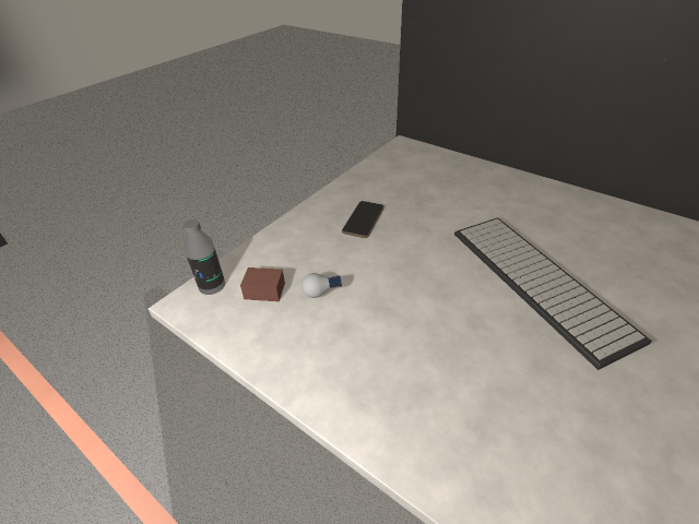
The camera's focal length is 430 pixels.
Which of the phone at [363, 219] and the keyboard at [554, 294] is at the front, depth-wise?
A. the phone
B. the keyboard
B. the keyboard
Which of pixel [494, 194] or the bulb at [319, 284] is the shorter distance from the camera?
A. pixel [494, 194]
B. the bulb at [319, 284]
B. the bulb at [319, 284]
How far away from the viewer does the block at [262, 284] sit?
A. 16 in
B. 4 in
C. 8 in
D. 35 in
D. 35 in
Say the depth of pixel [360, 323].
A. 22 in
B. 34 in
B. 34 in
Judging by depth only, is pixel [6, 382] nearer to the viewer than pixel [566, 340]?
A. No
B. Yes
A. No
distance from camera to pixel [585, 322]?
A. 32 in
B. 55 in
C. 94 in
A. 32 in
